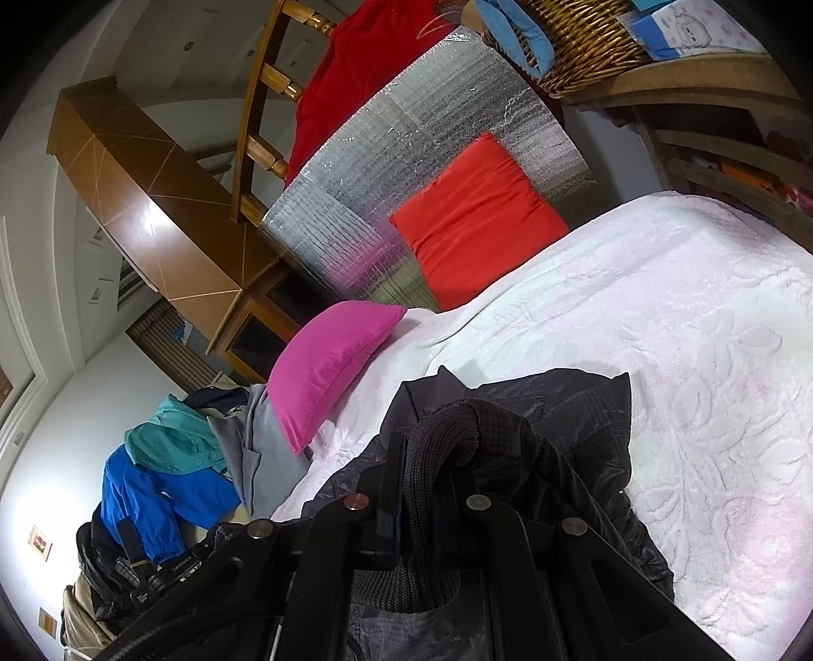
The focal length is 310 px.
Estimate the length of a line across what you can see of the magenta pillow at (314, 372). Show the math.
True size ≈ 34.9 cm
Edges: (278, 421), (367, 301)
Size in pixels = sqrt((367 - 278)^2 + (421 - 301)^2) = 149 px
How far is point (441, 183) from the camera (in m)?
0.784
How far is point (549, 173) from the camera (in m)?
0.727
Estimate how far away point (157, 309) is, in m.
3.431
